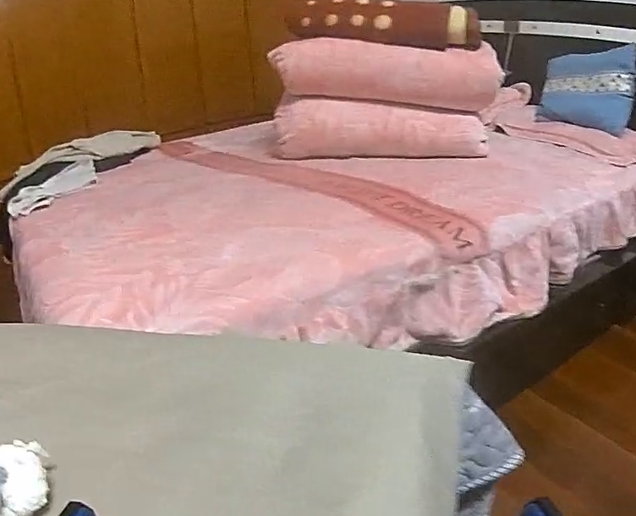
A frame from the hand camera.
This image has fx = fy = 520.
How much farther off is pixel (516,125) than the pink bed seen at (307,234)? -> From the camera, pixel (516,125) is more distant than the pink bed seen at (307,234) by 89.4 centimetres.
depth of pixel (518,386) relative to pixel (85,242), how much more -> The front-to-back separation from pixel (85,242) back to pixel (518,386) is 14.9 centimetres.
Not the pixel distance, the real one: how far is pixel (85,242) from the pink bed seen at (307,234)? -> The real-world distance between pixel (85,242) and the pink bed seen at (307,234) is approximately 43.6 centimetres.
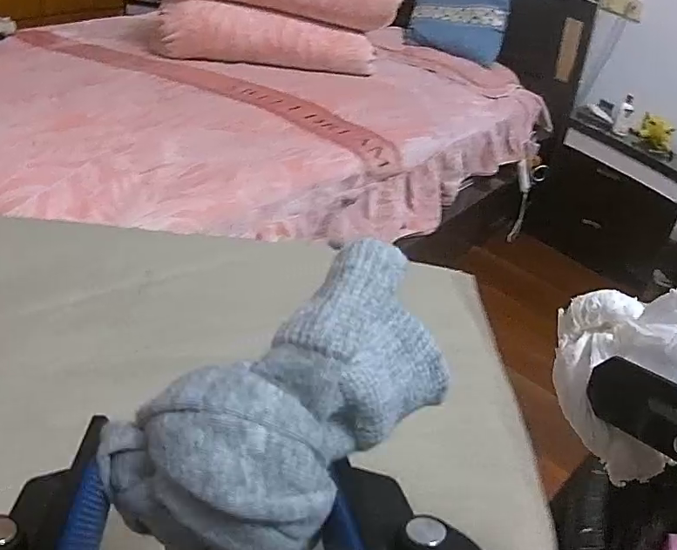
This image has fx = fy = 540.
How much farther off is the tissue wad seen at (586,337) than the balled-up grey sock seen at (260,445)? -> From the camera, the tissue wad seen at (586,337) is more distant than the balled-up grey sock seen at (260,445) by 7.5 centimetres.
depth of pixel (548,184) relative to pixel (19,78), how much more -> The front-to-back separation from pixel (19,78) back to pixel (548,184) is 78.1 centimetres.
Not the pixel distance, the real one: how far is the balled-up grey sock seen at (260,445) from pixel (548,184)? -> The real-world distance between the balled-up grey sock seen at (260,445) and pixel (548,184) is approximately 192.9 centimetres.
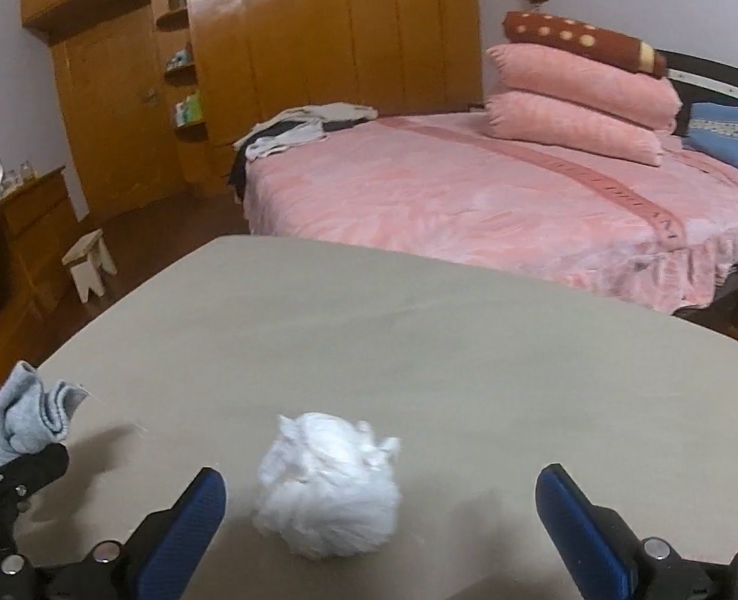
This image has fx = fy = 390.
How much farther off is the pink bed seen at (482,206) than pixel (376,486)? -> From the camera, the pink bed seen at (482,206) is more distant than pixel (376,486) by 46.4 centimetres.
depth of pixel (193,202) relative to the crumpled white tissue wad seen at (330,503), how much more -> The front-to-back separation from the crumpled white tissue wad seen at (330,503) back to pixel (193,202) is 269.8 centimetres.
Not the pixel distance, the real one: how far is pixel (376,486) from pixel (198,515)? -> The real-world distance between pixel (376,486) and pixel (198,515) is approximately 7.0 centimetres.
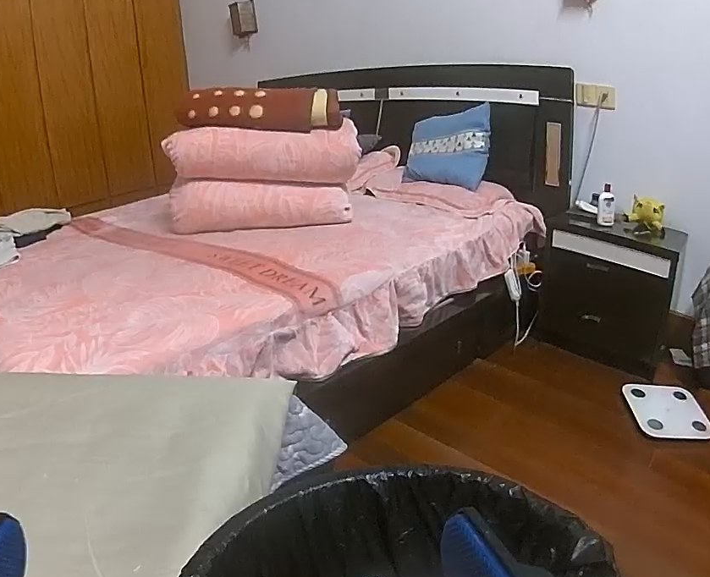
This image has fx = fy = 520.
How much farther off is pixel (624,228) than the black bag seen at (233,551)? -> From the camera, pixel (624,228) is more distant than the black bag seen at (233,551) by 132.2 centimetres.
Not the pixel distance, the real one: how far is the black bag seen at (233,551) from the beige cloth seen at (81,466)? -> The real-world distance between the black bag seen at (233,551) and the beige cloth seen at (81,466) is approximately 22.9 centimetres.
